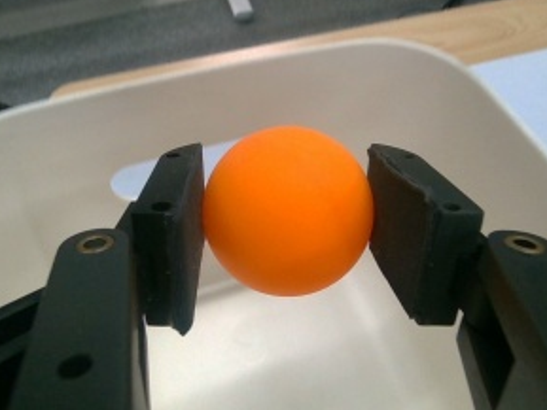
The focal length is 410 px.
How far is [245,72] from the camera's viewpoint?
5.68 inches

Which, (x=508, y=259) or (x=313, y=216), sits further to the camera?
(x=313, y=216)

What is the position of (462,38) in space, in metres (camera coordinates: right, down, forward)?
(0.189, -0.166, 0.419)

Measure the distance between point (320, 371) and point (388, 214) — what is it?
0.503ft

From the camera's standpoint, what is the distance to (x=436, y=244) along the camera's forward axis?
82 millimetres

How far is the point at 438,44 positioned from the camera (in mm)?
413

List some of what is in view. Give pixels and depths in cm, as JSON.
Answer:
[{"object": "orange ball", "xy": [288, 210], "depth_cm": 9.5}, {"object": "white bin", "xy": [387, 76], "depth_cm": 15.7}]

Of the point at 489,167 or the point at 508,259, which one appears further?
the point at 489,167

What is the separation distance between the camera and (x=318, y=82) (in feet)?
0.52

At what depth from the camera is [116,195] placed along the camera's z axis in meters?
0.17

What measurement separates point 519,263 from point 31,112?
13.6 centimetres

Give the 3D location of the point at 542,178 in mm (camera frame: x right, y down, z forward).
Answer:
(79, -8, 124)

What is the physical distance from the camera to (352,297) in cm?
24.3

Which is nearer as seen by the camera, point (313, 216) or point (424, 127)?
point (313, 216)

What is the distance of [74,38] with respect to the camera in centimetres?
139.4

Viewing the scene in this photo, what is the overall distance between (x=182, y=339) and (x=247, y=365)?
0.130ft

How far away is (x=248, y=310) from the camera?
23.9 centimetres

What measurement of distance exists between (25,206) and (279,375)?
0.499 feet
